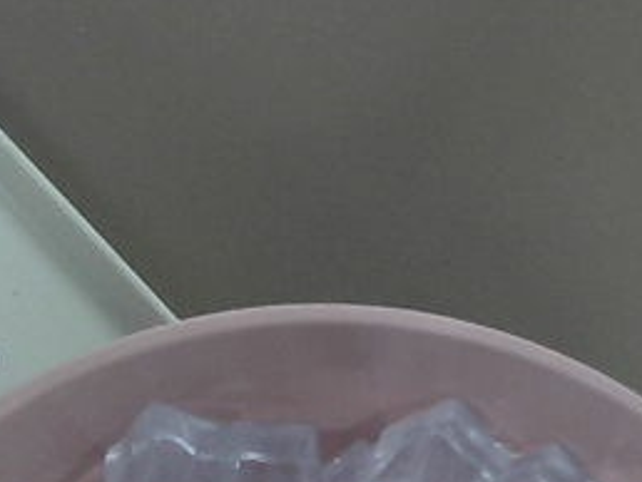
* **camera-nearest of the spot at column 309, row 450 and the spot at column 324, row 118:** the spot at column 309, row 450
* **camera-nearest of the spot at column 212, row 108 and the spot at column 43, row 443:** the spot at column 43, row 443
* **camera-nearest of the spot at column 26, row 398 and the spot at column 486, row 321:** the spot at column 26, row 398
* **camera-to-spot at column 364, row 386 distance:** 222 mm
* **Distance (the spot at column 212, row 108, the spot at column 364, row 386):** 125 mm
